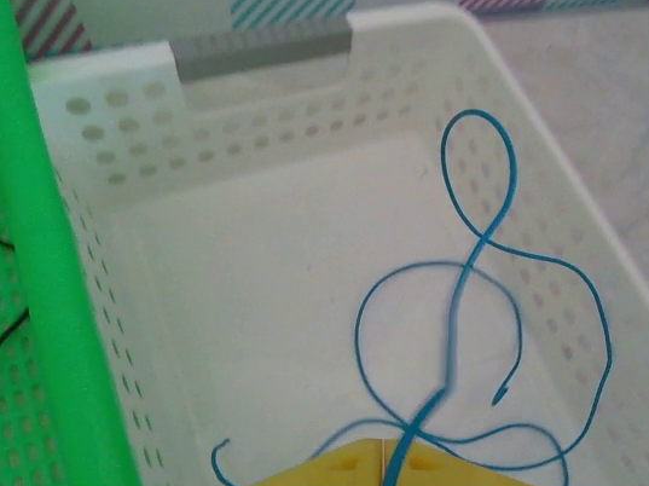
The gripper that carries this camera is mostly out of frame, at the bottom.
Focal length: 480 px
<question>Camera view: the green basket located at (87, 452) left or right of the gripper?</question>
<answer>Left</answer>
<question>What lateral offset do the fingertips have to make up to be aligned with the white basket located at (237, 227)?</question>
<answer>Left by 7.6 centimeters</answer>
<question>If we only count the gripper's forward direction, how far is the green basket located at (87, 452) from the fingertips?</question>
<answer>Approx. 2.2 centimeters</answer>
